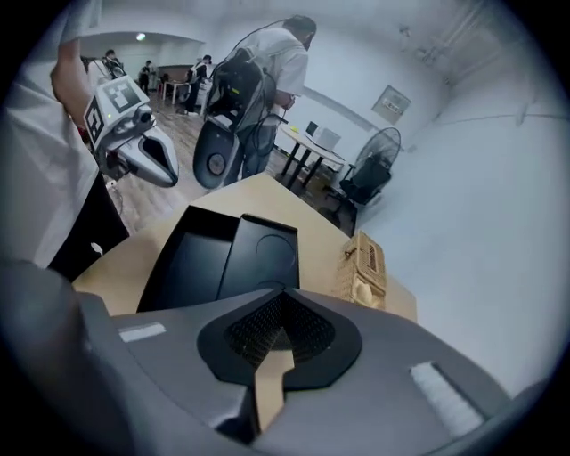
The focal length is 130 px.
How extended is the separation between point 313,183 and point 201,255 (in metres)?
2.430

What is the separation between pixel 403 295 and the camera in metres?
0.444

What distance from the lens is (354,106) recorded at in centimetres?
167.3

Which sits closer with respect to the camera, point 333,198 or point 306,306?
point 306,306

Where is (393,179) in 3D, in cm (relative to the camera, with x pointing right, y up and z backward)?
(166.3, 69.4, -171.0)

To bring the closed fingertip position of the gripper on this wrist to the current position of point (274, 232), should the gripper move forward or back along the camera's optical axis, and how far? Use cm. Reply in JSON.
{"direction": "forward", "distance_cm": 19.1}

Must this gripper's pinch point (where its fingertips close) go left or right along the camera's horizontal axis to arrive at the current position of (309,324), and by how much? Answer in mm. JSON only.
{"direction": "right", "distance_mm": 21}

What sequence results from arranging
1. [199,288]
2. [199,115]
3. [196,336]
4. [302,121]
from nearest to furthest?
[196,336] → [199,288] → [302,121] → [199,115]

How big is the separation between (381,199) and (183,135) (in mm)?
3475

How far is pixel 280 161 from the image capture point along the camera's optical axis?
2492 mm

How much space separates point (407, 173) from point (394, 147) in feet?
1.352

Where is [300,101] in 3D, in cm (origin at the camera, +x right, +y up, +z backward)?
(27.5, 233.6, -203.9)

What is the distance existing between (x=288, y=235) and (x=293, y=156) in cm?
200.9

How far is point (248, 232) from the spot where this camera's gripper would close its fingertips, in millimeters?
181

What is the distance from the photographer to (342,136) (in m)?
2.059

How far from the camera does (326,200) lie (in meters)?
2.263

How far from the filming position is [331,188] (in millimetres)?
2548

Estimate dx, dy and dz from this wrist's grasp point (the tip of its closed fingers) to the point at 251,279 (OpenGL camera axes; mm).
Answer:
(-52, -41, -109)

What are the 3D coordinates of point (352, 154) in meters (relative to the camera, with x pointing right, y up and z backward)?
(1.189, 1.254, -2.123)

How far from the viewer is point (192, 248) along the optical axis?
26.1cm

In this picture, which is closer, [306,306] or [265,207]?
[306,306]

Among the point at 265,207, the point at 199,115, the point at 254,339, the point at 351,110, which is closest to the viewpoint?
the point at 254,339

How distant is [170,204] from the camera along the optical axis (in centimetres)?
107.2

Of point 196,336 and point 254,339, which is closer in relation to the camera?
point 196,336

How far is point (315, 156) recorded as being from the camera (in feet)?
7.740

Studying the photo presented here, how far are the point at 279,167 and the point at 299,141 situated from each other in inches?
40.58

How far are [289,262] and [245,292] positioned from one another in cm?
10.4
